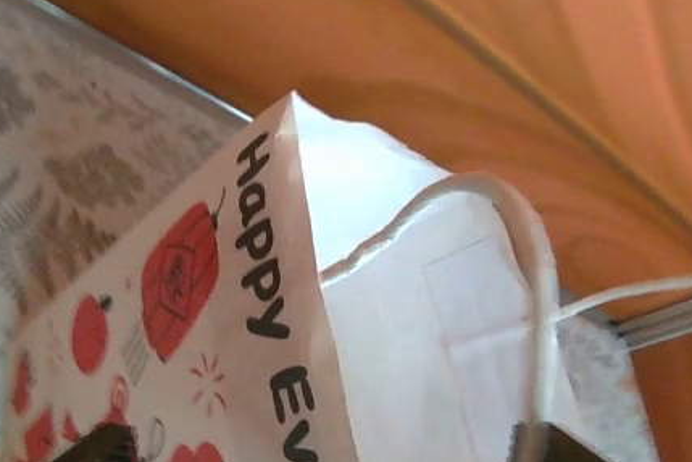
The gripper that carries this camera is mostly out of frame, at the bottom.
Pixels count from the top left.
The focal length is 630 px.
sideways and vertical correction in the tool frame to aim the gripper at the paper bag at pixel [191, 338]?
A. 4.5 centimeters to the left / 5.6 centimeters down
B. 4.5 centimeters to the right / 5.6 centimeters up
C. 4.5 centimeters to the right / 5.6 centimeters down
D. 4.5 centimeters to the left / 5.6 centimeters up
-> A.
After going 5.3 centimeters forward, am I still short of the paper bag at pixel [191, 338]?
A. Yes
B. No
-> A.
